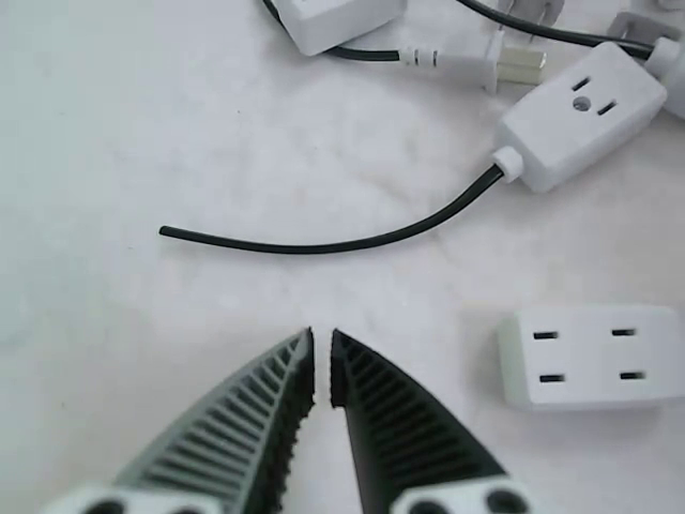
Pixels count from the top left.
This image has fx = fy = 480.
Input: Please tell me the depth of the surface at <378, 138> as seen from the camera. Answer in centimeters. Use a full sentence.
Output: Relative to the camera, the surface at <378, 138> sits at a depth of 18.3 centimeters.
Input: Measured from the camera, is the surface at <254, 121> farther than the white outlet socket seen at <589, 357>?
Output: Yes
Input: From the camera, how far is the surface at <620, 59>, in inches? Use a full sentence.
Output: The camera sees the surface at <620, 59> at a depth of 6.2 inches.
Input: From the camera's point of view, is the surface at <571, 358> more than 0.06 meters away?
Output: Yes
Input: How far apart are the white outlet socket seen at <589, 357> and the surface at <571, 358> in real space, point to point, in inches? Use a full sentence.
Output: The vector from the white outlet socket seen at <589, 357> to the surface at <571, 358> has a length of 0.2 inches.
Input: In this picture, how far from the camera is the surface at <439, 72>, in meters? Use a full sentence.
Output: The distance between the lens and the surface at <439, 72> is 0.186 meters.
